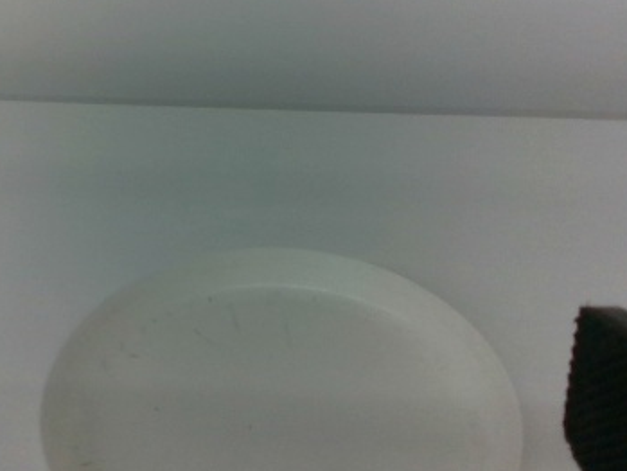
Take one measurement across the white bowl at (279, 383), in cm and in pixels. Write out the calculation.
Real span ≈ 19.4 cm
Edges: (49, 378), (509, 378)
Span in pixels = 509 − 49 = 460 px
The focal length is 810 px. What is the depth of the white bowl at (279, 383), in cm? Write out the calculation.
Depth = focal length × real span / span in pixels = 810 × 19.4 / 460 = 34.2 cm
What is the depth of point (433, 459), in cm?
31.9
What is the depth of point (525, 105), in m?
0.653
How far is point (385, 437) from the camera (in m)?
0.327
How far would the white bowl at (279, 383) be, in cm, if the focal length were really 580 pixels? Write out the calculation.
Depth = focal length × real span / span in pixels = 580 × 19.4 / 460 = 24.5 cm
